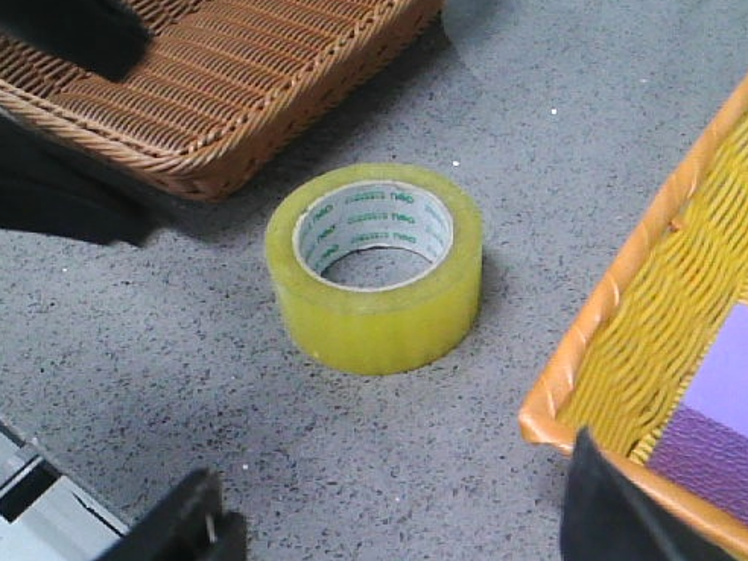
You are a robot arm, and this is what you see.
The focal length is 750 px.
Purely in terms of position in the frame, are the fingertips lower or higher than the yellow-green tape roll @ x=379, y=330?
lower
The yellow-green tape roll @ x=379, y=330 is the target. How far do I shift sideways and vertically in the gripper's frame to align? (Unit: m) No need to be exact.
left 0.01m and down 0.06m
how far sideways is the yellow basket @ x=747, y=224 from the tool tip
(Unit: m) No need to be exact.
right 0.19m
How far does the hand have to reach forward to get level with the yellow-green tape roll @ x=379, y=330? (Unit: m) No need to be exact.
0.23m
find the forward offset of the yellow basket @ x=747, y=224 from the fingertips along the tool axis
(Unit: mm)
294mm
